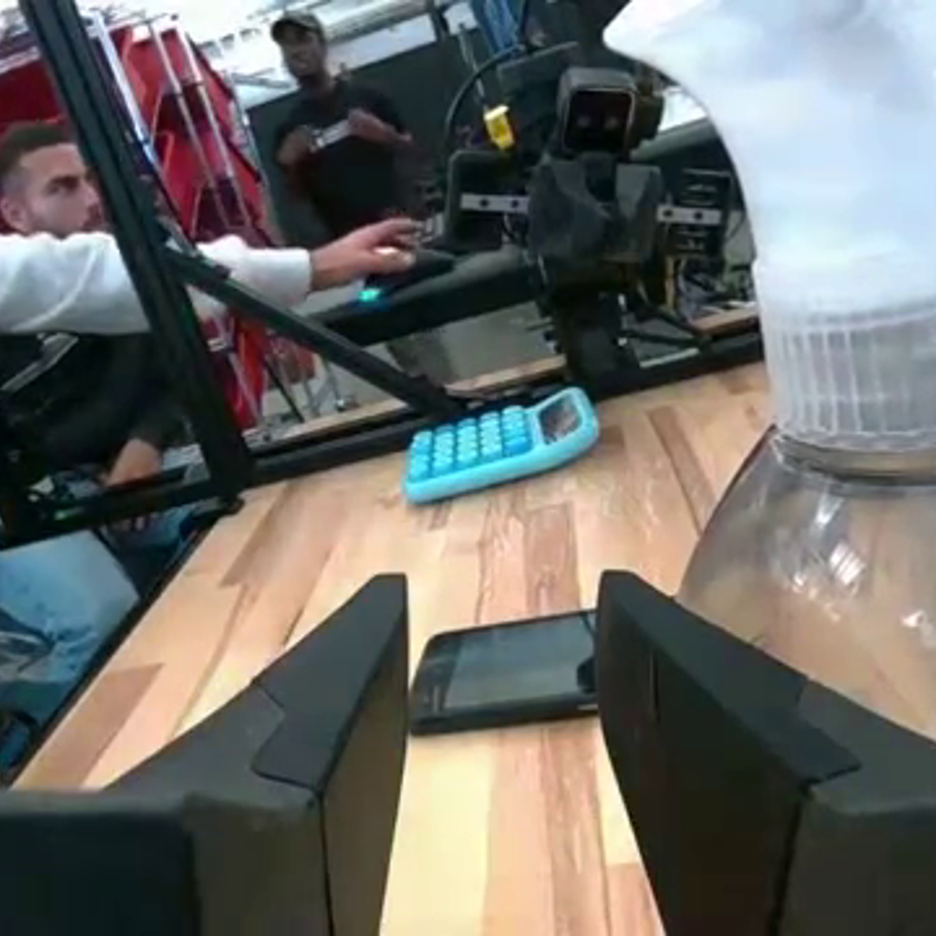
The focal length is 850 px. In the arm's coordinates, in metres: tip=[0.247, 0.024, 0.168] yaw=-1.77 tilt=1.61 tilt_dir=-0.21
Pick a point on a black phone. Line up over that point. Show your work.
Black phone: pixel (503, 674)
Going straight down, the gripper lands: below the picture
Gap right in the picture ~ -0.022 m
Gap up in the picture ~ 0.249 m
Picture right, in the arm's axes = (cos(yaw), sin(yaw)) = (cos(-1.77), sin(-1.77)) = (-0.198, -0.980)
Picture up, in the arm's axes = (-sin(yaw), cos(yaw)) = (0.980, -0.198)
Move = gap right * picture right + gap up * picture up = -0.022 * (-0.198, -0.980) + 0.249 * (0.980, -0.198) = (0.248, -0.028) m
Target = tip + move = (0.247, 0.024) + (0.248, -0.028) = (0.495, -0.004) m
Distance to move = sqrt(0.248**2 + (-0.028)**2) = 0.250 m
Lined up already (within 0.02 m)? 0.250 >= 0.02, so no
